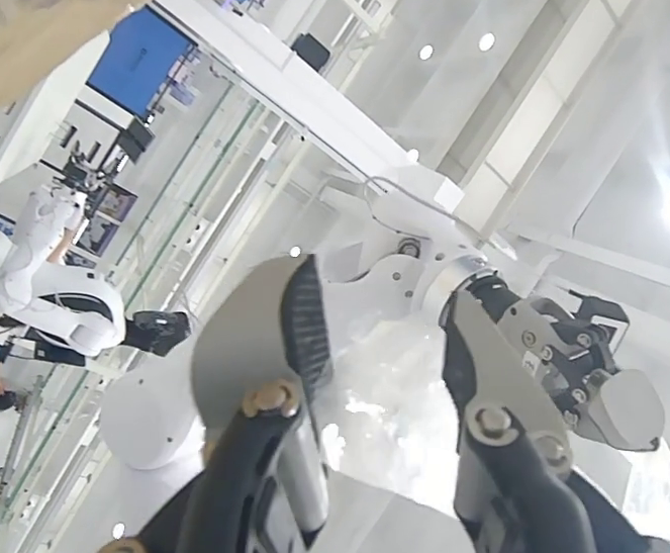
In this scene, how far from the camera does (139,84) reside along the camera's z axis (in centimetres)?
633.5

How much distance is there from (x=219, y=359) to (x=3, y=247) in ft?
6.38

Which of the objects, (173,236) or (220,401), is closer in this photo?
(220,401)

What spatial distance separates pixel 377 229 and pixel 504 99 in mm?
6804

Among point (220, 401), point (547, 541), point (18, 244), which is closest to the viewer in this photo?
point (547, 541)

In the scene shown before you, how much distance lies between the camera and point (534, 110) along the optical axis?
621.1 cm

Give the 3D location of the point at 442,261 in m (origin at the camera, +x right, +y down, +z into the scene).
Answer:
(0.081, -0.012, 0.361)

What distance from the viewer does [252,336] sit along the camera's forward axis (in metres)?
0.11

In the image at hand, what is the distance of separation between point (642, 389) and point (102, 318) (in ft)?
5.91

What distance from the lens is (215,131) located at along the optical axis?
7.65m

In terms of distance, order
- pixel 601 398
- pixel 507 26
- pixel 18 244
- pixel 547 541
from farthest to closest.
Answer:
1. pixel 507 26
2. pixel 18 244
3. pixel 601 398
4. pixel 547 541

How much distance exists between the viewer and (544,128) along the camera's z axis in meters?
6.35

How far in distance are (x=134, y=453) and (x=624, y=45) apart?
281.67 inches

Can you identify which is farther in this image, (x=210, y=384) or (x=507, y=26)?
(x=507, y=26)

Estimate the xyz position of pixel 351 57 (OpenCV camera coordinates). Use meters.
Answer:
(0.239, -3.131, 7.030)

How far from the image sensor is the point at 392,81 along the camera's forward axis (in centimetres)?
720.8

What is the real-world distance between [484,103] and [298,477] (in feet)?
23.48

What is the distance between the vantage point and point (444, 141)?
6568 millimetres

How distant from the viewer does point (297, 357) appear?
4.08 inches

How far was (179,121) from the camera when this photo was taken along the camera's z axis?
7.43 metres

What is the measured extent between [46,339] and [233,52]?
5.33 m

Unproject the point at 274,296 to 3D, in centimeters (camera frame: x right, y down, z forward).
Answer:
(-1.3, 0.5, 11.2)

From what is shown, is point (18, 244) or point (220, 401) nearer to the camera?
point (220, 401)
